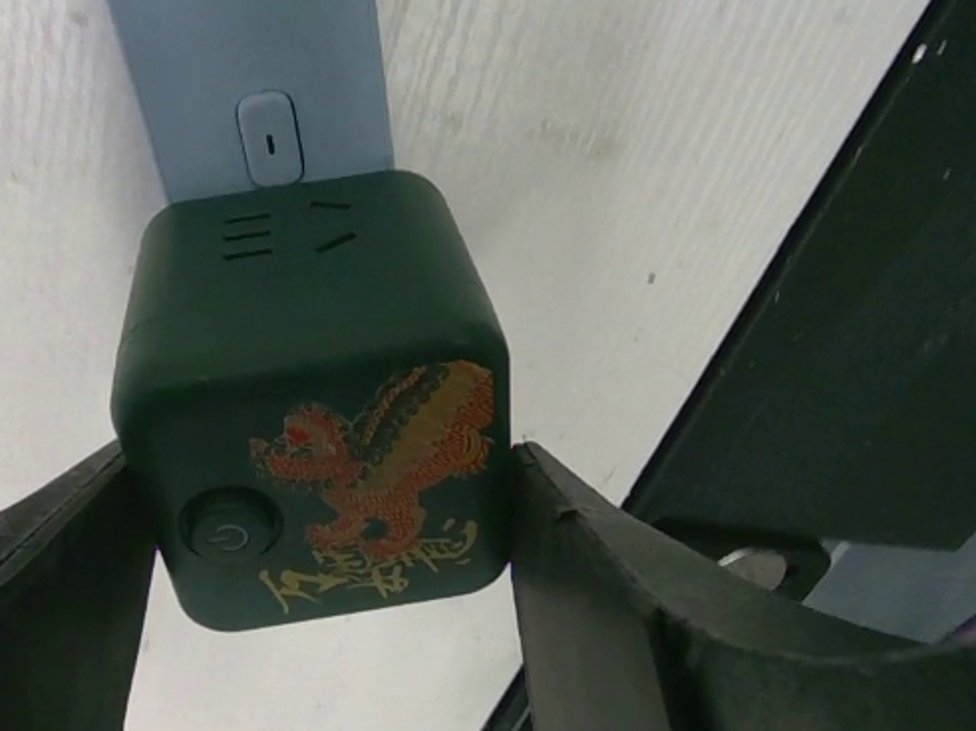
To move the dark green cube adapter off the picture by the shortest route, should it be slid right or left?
left
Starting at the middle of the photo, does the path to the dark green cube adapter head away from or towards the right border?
away from
